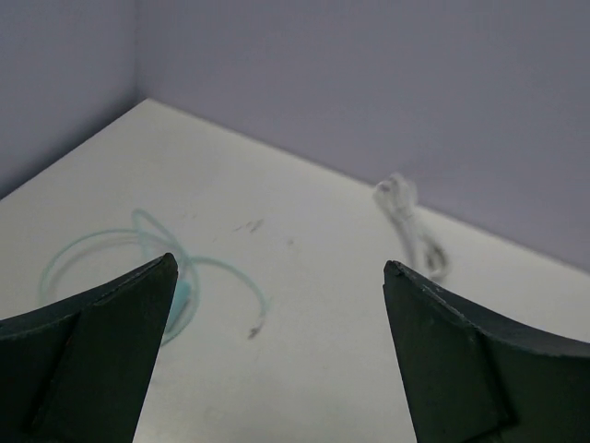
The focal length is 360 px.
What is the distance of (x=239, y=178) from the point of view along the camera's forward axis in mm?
494

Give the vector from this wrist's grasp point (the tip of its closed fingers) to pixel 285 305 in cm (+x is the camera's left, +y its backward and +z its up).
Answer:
(0.3, -22.7, -6.7)

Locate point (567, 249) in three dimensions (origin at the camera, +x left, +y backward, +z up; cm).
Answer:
(-42.4, -55.2, -4.0)

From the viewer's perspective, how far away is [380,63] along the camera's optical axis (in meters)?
0.452

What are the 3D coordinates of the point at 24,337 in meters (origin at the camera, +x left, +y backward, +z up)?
(0.052, -0.068, -0.022)

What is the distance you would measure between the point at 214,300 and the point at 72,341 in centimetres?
28.2

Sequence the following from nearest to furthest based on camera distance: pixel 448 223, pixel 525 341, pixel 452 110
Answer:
pixel 525 341, pixel 452 110, pixel 448 223

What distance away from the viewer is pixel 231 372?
0.313m

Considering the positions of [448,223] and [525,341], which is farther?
[448,223]

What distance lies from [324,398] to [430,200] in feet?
1.172

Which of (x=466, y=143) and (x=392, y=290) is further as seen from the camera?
(x=466, y=143)

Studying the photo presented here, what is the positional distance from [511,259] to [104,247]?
0.548 metres

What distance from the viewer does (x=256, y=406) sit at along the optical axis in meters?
0.300

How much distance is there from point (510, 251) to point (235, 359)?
0.455 metres

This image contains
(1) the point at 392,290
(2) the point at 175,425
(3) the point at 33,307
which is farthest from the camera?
(3) the point at 33,307

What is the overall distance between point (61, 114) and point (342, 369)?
0.435 m

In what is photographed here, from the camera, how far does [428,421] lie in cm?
9.8

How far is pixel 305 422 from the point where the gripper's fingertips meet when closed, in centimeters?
21.4

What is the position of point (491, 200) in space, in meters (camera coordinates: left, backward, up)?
(-0.295, -0.532, 0.034)

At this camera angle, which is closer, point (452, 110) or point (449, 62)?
point (449, 62)

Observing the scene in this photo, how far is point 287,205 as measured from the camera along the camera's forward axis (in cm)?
48.3

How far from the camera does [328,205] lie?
507 millimetres

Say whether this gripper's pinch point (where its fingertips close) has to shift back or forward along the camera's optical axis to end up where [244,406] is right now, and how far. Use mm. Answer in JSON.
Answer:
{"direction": "forward", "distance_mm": 148}

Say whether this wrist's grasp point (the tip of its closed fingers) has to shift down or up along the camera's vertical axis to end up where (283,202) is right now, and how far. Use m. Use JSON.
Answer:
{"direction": "up", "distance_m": 0.046}

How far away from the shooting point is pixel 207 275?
1.228ft

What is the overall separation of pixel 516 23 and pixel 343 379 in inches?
16.47

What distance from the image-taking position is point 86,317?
86 mm
